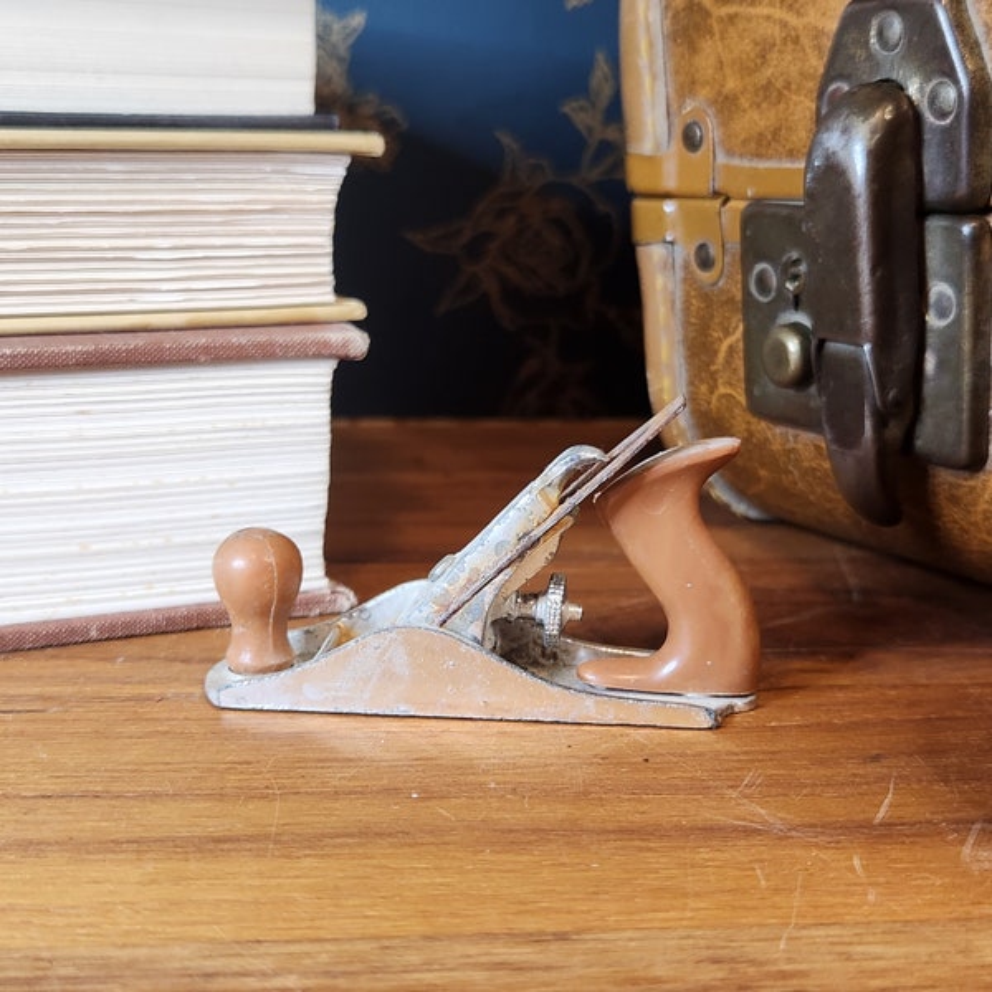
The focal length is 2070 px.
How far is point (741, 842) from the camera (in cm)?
29.1
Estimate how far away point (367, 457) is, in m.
0.480
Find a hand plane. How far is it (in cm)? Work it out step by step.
Position in the image: (508, 624)
Edge pixels: (210, 673), (736, 579)
Apparent span = √((736 - 210)² + (673 - 579)²) = 534 px
Real span ≈ 8.5 cm
Depth = focal length × real span / apparent span = 2070 × 8.5 / 534 = 32.9 cm
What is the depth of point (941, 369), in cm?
34.0
